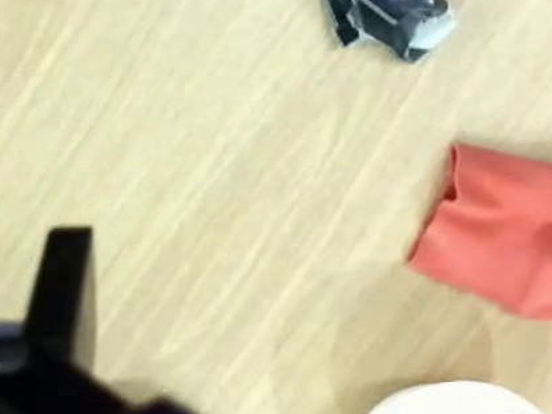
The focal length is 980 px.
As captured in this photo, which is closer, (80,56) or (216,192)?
(80,56)

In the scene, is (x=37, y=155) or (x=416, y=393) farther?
(x=416, y=393)

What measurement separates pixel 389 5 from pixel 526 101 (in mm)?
121

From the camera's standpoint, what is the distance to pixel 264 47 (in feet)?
1.975

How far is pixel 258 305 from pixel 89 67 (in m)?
0.191

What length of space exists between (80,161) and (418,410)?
0.273m

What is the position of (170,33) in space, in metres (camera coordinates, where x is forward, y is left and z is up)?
(0.586, 0.064, 0.105)

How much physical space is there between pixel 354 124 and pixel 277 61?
6.4 cm

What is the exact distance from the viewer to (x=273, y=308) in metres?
0.647

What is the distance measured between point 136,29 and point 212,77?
0.183ft

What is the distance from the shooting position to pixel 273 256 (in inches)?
25.14

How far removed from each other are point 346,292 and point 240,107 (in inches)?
5.66

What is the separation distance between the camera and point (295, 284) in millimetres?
646

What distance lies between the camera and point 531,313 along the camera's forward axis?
65.3 centimetres

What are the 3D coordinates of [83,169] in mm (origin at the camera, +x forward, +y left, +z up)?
(599, 120, 23)

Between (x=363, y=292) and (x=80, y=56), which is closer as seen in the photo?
(x=80, y=56)

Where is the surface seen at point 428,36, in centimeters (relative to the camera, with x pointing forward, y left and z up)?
(58.6, -8.9, 10.1)

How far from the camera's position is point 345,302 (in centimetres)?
65.6

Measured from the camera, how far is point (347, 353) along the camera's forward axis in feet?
2.181

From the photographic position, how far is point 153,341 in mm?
638

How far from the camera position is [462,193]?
0.628 meters
